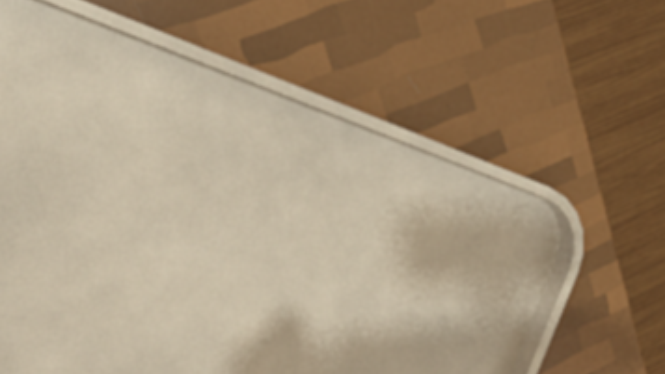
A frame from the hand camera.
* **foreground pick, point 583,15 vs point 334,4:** point 334,4
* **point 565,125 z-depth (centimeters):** 27.6
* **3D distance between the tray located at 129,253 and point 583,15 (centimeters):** 91.2
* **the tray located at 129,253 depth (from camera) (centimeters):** 24.2
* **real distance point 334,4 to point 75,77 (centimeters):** 10.8
